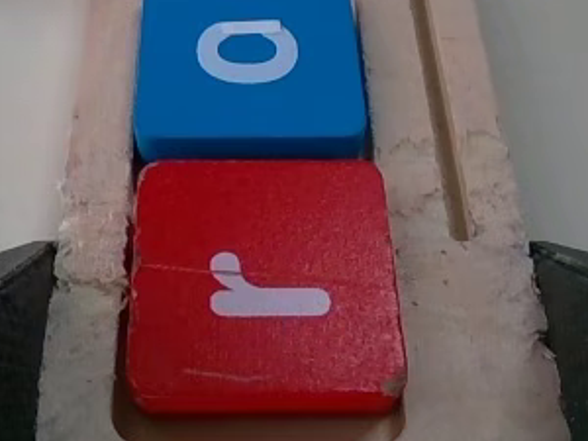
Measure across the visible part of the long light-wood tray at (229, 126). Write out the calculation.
Physical span ~ 5.9 cm
Edge pixels: (73, 126), (496, 126)
Span in pixels = 496 - 73 = 423 px
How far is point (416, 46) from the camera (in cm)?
11.4
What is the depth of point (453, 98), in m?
0.109
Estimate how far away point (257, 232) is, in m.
0.094
